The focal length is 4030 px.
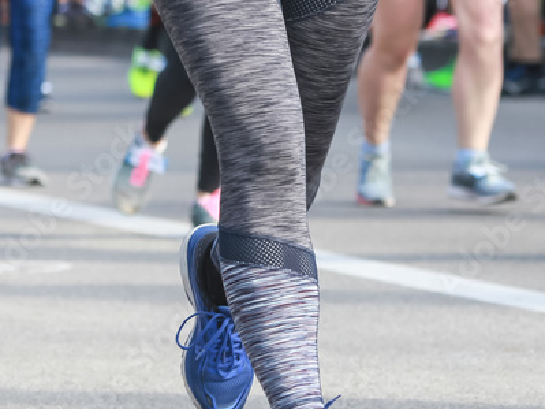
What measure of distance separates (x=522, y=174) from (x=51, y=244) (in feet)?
14.7

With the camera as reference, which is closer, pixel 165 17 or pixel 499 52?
pixel 165 17

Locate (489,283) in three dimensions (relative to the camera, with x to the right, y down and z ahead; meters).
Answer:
(0.68, 0.25, 12.74)

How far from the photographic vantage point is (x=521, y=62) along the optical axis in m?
25.5

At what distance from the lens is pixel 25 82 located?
18.2m

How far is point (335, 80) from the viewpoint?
7.43m

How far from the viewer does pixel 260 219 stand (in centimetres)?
685

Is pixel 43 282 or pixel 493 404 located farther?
pixel 43 282

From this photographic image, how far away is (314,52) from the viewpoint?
7.35 metres

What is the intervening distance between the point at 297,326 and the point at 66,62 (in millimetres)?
26949

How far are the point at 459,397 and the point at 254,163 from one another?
8.22 feet

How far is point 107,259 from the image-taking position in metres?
14.0

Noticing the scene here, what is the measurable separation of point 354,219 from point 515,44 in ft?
31.4

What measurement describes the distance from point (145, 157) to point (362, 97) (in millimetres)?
1318

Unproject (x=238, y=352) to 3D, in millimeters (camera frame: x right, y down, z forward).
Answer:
(-64, 278, 7594)

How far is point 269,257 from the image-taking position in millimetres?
6822

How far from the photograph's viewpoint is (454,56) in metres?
27.6

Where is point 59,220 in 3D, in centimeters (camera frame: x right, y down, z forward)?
(-85, 7, 1610)

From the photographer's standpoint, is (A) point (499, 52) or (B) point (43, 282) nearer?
(B) point (43, 282)

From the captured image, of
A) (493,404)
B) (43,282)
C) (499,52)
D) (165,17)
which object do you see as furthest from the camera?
(499,52)

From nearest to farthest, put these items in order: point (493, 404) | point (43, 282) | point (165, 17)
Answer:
point (165, 17) < point (493, 404) < point (43, 282)

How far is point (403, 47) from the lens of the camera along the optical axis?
1608cm

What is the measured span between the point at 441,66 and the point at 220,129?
20.9 meters
